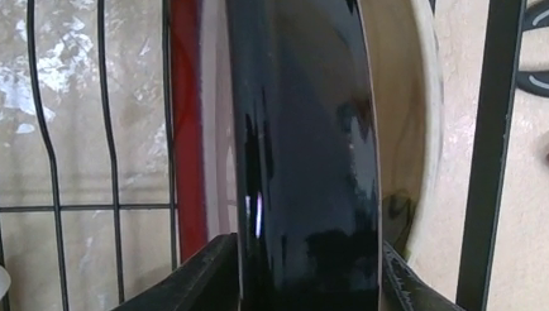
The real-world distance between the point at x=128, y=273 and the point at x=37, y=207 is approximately 5.7 cm.
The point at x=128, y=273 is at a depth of 29.9 cm.
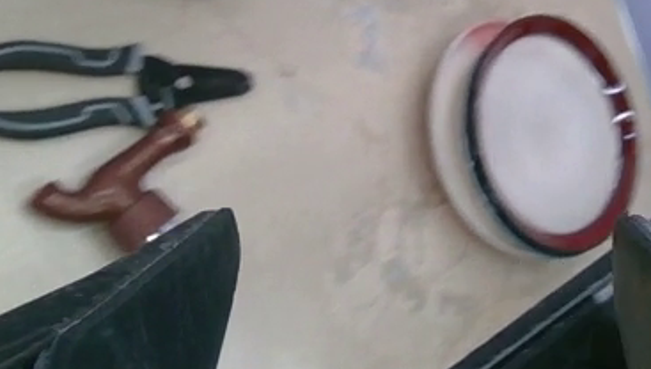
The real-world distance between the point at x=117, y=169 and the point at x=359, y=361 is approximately 21.8 cm.
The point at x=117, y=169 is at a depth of 47.6 cm.
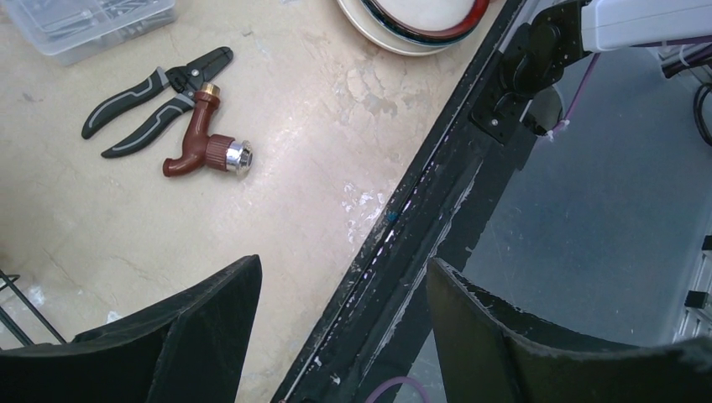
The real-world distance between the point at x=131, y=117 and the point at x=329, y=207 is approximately 23.3 cm.
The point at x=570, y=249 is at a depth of 54.0 cm.
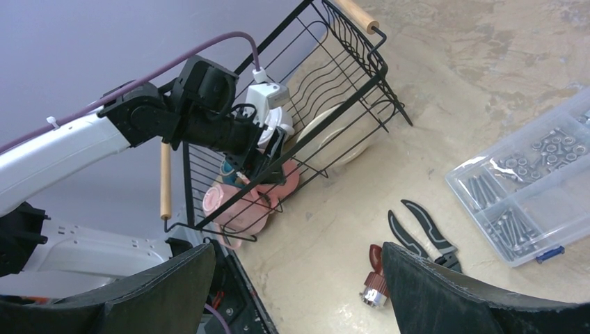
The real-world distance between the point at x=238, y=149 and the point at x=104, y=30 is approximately 37.9 cm.
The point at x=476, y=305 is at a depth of 6.7 cm.
